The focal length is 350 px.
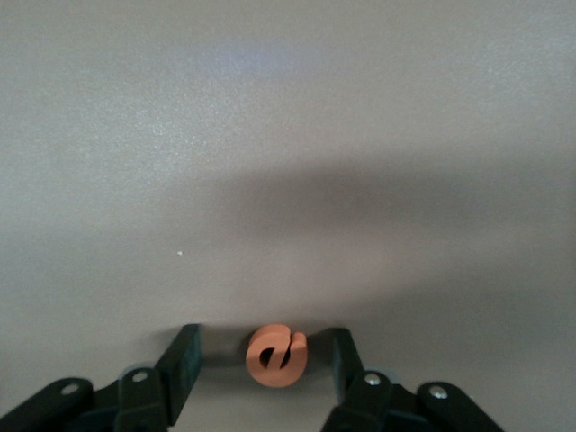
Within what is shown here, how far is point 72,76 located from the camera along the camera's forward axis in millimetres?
135

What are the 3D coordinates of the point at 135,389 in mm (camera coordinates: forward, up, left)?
(108, -54, 48)

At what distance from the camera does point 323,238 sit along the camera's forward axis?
0.144 m

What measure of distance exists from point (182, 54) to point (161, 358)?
11.5 cm

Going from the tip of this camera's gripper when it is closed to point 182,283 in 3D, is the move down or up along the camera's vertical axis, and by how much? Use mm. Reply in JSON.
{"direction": "up", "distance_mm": 32}

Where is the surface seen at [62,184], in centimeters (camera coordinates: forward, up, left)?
(14.1, 1.3, 9.3)

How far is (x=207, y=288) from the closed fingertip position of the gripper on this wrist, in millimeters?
42

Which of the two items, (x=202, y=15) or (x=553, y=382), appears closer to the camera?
(x=202, y=15)

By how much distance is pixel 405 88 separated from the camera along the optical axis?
0.135 m

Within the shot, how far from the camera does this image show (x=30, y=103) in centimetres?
13.6

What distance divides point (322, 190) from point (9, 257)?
13.4 cm

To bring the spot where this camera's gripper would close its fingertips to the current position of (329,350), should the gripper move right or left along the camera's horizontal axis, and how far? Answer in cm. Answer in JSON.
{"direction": "right", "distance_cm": 2.8}

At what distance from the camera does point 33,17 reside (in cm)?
13.1

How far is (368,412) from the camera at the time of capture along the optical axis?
9.4 centimetres

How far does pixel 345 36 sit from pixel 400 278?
9.9cm

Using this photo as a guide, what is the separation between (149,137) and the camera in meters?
0.138

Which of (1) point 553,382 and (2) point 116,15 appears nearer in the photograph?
(2) point 116,15

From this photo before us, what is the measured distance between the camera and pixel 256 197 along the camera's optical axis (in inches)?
5.57

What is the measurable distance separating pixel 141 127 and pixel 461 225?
0.135 m

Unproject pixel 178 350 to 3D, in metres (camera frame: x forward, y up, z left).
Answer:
(0.133, -0.051, 0.043)

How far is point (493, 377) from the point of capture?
152 mm

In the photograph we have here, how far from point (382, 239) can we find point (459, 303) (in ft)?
0.144

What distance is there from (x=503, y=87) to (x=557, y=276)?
82 millimetres

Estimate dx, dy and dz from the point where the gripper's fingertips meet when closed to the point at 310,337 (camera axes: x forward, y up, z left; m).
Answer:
(-0.013, 0.008, -0.019)
